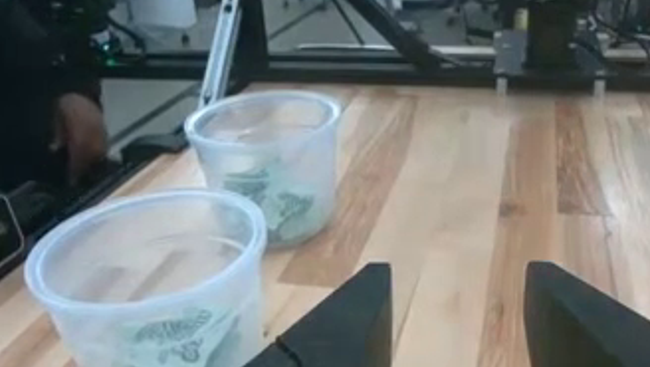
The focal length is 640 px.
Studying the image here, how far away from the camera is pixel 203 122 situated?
0.456 metres

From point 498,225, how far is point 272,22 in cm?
61.1

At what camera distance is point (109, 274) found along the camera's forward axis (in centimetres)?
34.3

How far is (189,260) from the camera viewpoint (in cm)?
35.9

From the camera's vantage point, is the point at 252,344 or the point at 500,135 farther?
the point at 500,135

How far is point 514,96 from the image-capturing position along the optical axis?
699mm

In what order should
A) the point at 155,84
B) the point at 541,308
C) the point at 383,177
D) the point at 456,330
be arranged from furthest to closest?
the point at 155,84, the point at 383,177, the point at 456,330, the point at 541,308

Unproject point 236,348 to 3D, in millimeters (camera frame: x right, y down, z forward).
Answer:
(-40, 77, 309)

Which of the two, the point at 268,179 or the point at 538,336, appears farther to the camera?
the point at 268,179

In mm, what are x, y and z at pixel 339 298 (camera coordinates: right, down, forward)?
(2, 16, 91)

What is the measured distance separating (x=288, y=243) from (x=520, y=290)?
163mm

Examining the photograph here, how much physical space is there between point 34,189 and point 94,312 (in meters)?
0.267

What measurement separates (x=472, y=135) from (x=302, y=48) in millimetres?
339

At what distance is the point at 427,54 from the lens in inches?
29.34

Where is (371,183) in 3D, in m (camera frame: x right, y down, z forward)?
(0.040, 0.000, 0.535)

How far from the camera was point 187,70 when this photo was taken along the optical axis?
2.805 ft

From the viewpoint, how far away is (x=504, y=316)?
364 millimetres

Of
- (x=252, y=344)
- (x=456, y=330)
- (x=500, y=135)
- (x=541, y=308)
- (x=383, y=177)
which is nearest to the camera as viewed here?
(x=541, y=308)

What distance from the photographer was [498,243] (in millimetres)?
434

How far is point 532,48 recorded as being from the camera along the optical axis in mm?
693

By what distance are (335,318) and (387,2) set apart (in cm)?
71.1

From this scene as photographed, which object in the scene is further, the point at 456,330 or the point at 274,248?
the point at 274,248

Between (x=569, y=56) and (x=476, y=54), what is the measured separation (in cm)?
12.2
